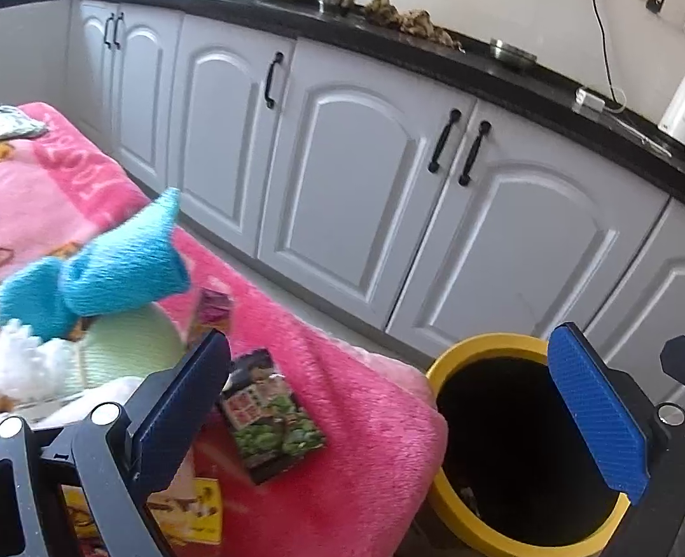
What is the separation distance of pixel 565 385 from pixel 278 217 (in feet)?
2.986

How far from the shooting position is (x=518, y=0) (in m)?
0.852

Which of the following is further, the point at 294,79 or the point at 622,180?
the point at 294,79

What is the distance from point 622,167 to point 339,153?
0.553 metres

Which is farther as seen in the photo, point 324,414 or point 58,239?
point 58,239

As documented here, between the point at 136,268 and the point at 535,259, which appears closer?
the point at 136,268

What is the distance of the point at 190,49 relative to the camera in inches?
33.31

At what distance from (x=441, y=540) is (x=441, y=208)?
585mm

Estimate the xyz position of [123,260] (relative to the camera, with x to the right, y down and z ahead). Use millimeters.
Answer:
(-115, -6, 183)

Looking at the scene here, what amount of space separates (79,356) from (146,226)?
8.5 cm

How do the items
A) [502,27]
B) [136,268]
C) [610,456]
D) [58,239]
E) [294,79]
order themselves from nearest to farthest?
[610,456] → [136,268] → [58,239] → [294,79] → [502,27]

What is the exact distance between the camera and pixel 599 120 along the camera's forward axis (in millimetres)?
540

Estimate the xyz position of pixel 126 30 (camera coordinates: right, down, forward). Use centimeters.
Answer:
(-73.3, -75.9, 93.6)

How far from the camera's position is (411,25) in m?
0.896

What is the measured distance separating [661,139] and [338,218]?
88.2cm

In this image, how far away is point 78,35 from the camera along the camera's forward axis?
108.6cm

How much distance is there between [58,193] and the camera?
345 millimetres

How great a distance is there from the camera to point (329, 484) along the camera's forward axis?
212mm

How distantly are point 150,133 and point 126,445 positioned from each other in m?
1.258

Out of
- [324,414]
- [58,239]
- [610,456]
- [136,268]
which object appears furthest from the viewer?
[58,239]

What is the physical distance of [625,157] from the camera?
1.617ft

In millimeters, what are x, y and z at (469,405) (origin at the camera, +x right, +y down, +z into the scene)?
(156, 165, 462)

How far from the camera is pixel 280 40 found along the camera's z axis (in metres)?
0.715
